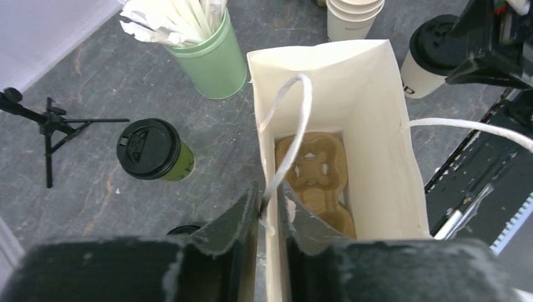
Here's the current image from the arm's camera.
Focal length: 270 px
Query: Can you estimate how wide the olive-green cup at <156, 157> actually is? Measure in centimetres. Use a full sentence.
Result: The olive-green cup at <156, 157> is roughly 10.4 centimetres across.
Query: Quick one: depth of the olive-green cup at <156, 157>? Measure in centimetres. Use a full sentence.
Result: The camera is separated from the olive-green cup at <156, 157> by 36.8 centimetres.
